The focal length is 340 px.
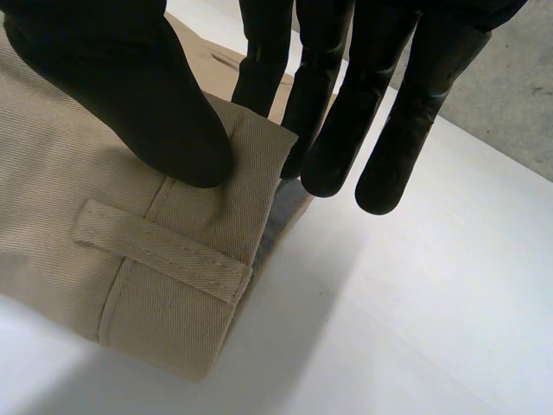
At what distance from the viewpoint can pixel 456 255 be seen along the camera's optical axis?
27.4cm

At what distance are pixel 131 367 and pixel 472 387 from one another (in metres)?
0.175

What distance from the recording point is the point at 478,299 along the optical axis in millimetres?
242

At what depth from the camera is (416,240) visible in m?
0.267

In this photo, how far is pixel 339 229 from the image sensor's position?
0.797ft

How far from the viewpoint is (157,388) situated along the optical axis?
0.426ft

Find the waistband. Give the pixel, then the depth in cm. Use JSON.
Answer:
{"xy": [174, 286], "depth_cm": 11.7}

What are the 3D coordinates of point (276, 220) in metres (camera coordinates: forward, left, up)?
(0.223, -0.002, -0.010)

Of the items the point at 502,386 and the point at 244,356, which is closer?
the point at 244,356

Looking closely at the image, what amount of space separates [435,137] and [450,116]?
157mm

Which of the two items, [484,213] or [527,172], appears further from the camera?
[527,172]

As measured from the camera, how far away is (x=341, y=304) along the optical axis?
19.1cm

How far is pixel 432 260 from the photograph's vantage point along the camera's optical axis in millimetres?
256

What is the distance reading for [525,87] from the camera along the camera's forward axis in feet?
1.785

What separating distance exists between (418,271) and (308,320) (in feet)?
0.349

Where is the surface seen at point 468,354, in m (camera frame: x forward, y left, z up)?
(0.200, -0.116, -0.089)

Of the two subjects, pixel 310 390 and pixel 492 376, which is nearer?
pixel 310 390

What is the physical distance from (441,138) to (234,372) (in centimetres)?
48.2
